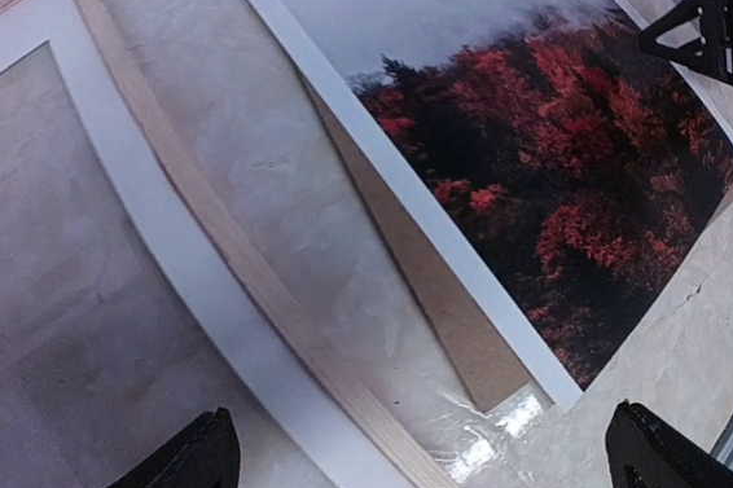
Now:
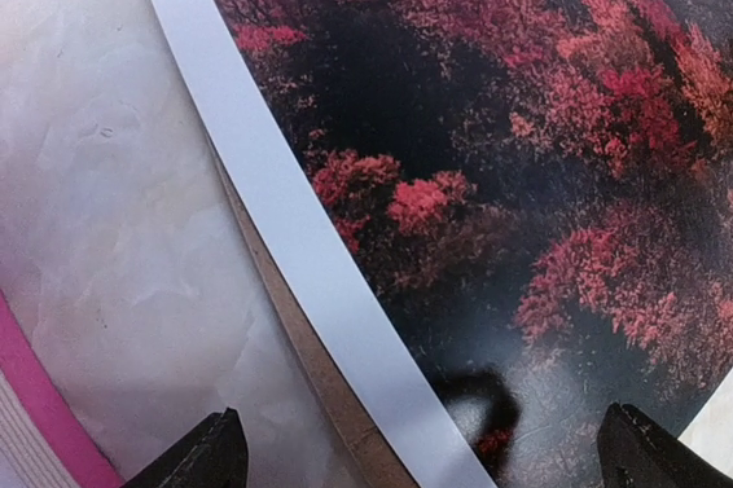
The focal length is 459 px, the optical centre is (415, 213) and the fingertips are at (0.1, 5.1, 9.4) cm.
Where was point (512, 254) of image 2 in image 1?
[529, 221]
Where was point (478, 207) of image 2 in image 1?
[510, 200]
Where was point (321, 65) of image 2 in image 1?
[425, 137]
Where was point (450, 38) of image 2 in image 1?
[483, 115]
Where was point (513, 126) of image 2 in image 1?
[520, 158]
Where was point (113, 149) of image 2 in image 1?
[275, 173]
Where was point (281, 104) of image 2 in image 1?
[411, 158]
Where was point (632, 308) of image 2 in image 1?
[597, 246]
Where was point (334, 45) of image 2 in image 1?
[429, 126]
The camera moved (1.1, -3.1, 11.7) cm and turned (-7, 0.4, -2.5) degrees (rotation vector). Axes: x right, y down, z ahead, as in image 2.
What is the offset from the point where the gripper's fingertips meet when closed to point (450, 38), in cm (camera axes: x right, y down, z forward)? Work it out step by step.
Match in image 1: (483, 115)
Lens distortion: too large to triangulate
Depth by eye ~ 13.4 cm
Right of the camera ~ 1.1 cm
Down from the camera ~ -5.4 cm
From the fingertips = (right, down, depth) - fingertips = (1.1, -5.4, 13.4) - (0.1, 5.1, 9.4) = (1.0, -10.5, 4.0) cm
Between the fingers? no
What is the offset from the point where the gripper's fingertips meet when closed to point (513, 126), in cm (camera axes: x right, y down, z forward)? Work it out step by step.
Match in image 1: (520, 158)
Lens distortion: too large to triangulate
Depth by eye ~ 13.4 cm
Right of the camera = (x - centre x) * depth / focal length = (513 - 415) * 13.4 / 459 = 2.9 cm
Down from the camera = (y - centre y) * depth / focal length = (126 - 213) * 13.4 / 459 = -2.5 cm
From the fingertips = (right, down, depth) - fingertips = (2.9, -2.5, 13.4) - (0.1, 5.1, 9.4) = (2.8, -7.6, 4.0) cm
Between the fingers? no
